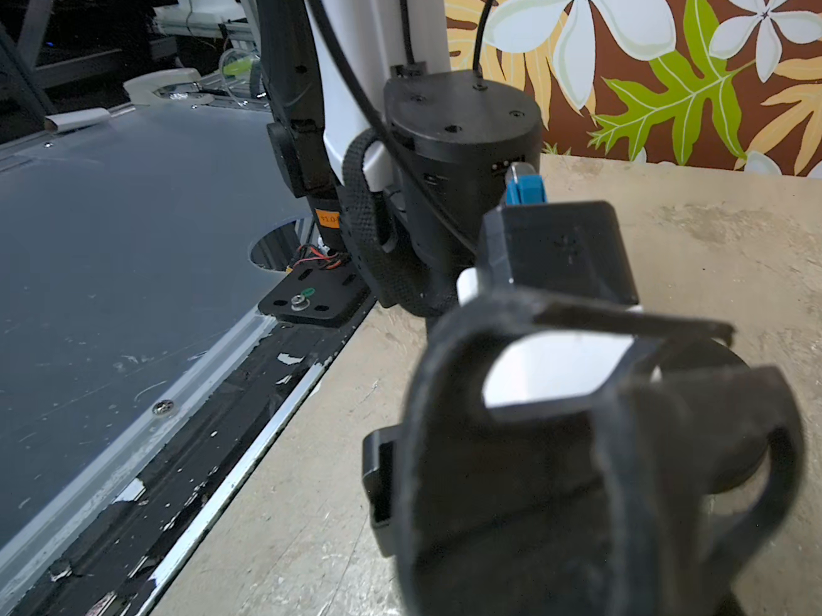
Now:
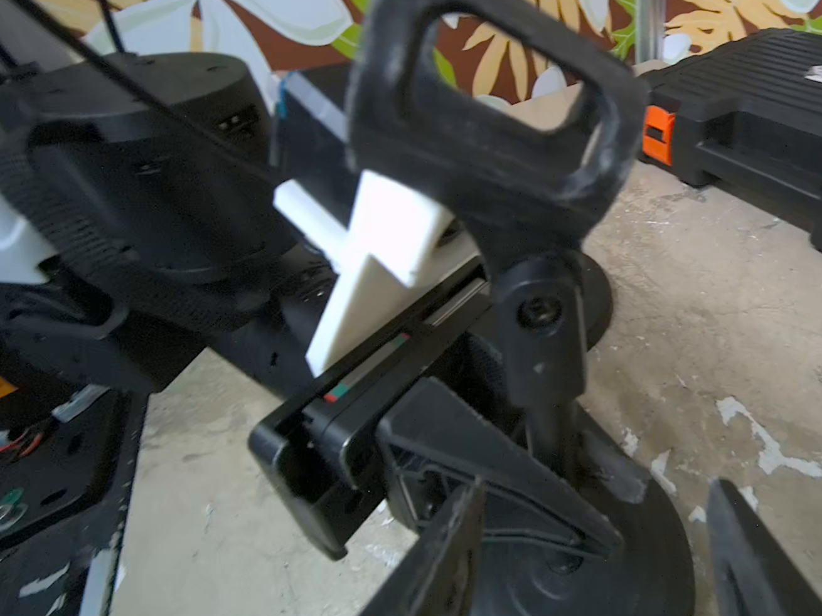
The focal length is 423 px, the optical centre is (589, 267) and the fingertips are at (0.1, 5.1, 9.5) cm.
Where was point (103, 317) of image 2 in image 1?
[383, 240]
